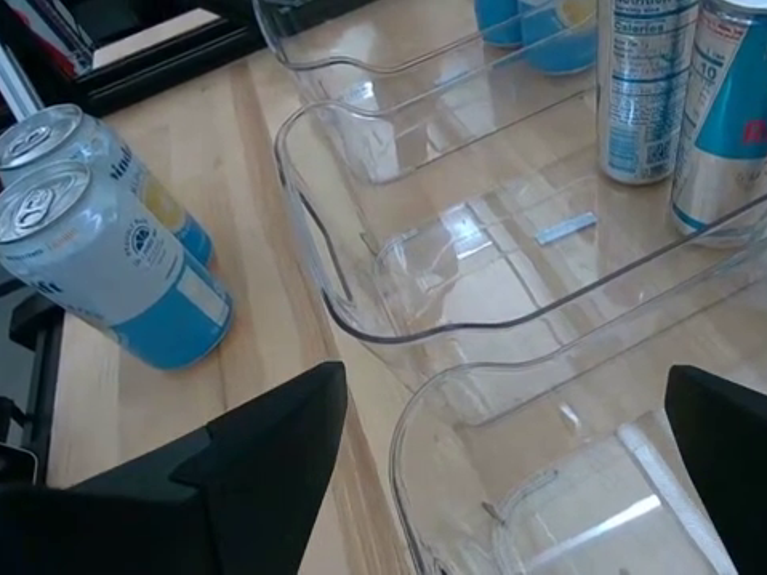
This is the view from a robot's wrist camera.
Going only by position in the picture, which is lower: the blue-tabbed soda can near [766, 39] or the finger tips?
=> the finger tips
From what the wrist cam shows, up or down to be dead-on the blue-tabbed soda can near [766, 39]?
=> up
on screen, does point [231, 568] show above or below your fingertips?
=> below
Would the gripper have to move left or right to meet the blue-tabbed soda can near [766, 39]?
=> right
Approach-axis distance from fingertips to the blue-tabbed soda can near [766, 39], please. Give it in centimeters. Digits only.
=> 12.1
